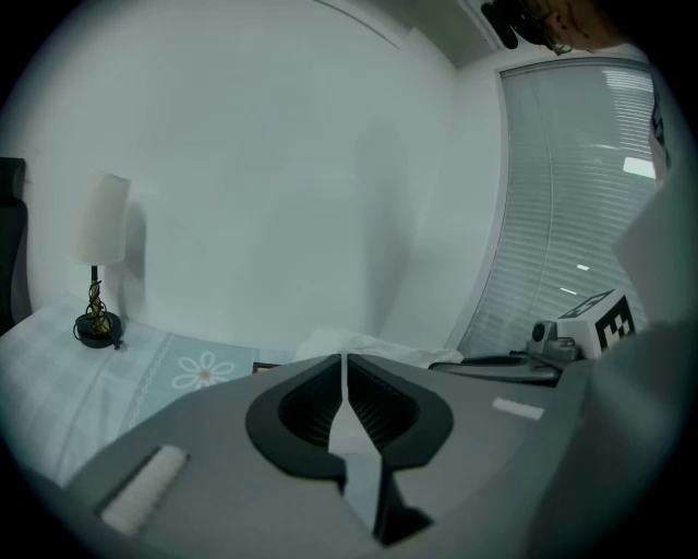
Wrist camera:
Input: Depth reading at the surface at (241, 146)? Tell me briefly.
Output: Looks like 30.0 cm.
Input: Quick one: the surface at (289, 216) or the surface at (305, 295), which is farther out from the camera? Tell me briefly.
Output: The surface at (305, 295), I'd say.
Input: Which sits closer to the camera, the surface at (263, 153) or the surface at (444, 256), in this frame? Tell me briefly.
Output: The closer one is the surface at (263, 153).
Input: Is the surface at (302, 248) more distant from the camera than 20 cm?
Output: yep
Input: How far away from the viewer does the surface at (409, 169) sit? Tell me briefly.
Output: 54.0 cm from the camera.
